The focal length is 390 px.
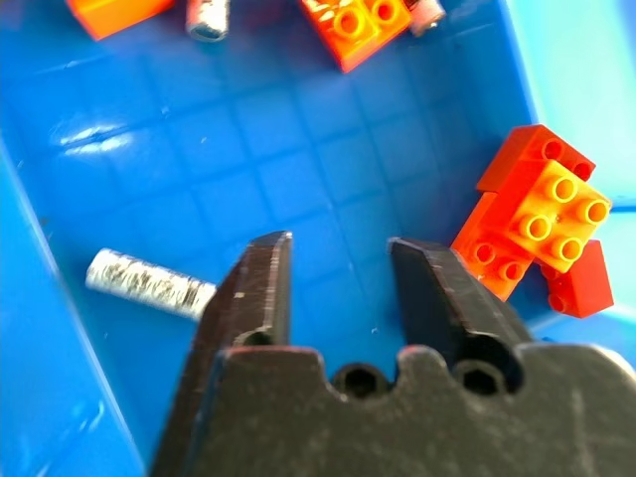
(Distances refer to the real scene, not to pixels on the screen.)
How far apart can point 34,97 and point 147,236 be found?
0.214 feet

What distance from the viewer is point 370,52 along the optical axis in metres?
0.163

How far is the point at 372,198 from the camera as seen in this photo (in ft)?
0.576

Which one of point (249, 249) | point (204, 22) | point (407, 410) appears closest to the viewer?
point (407, 410)

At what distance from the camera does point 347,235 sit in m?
0.174

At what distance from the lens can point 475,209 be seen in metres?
0.171

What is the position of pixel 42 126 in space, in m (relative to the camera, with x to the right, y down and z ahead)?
(-0.102, -0.042, 0.146)

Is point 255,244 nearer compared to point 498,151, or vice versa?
point 255,244

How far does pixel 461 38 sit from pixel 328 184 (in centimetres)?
9.1

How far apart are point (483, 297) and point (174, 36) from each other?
0.484 feet

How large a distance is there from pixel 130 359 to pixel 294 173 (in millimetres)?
100

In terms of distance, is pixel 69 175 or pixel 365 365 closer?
pixel 365 365

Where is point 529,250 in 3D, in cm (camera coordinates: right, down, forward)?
(8.5, 0.5, 15.2)

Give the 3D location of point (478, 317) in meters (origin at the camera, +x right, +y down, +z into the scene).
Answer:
(0.029, 0.014, 0.069)

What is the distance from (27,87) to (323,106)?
0.113 m

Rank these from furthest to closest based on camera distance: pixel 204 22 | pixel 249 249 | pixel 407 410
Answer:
pixel 204 22 → pixel 249 249 → pixel 407 410

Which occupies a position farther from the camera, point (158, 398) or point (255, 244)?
point (158, 398)

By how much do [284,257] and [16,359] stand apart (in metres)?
0.080

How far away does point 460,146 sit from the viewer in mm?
182

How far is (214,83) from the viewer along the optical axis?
157 millimetres

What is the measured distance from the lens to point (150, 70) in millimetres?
152

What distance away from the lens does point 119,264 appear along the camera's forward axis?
139 mm

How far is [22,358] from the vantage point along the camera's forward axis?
0.349ft
